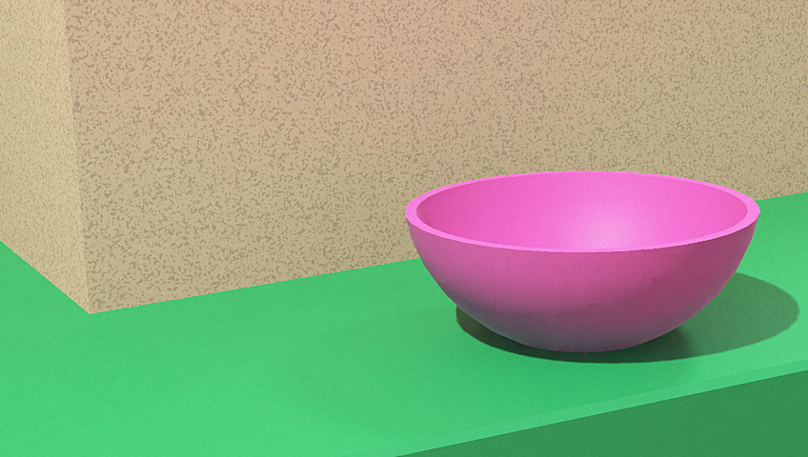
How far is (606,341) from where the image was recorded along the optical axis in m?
0.379

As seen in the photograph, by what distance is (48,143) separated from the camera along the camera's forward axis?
0.449 m

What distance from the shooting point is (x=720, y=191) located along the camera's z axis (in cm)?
41.5

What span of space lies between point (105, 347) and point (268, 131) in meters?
0.085

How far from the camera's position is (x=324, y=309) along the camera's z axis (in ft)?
1.418

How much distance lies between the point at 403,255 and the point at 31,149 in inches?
4.70

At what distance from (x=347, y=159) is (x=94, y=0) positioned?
92mm

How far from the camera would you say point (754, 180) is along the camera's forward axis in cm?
54.5

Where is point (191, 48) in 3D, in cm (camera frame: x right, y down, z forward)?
(-6.0, -5.1, 43.4)

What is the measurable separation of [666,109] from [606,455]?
193 mm

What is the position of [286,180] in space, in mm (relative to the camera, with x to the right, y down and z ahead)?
(-35, -14, 456)

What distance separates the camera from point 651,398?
35.9 centimetres

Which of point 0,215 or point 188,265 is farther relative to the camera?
point 0,215

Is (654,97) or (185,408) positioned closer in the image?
(185,408)

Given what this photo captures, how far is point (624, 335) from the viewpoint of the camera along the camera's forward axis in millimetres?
376

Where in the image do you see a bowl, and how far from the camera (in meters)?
(578, 280), 0.360 meters

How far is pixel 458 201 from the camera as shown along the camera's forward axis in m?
0.429

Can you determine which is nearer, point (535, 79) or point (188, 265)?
point (188, 265)
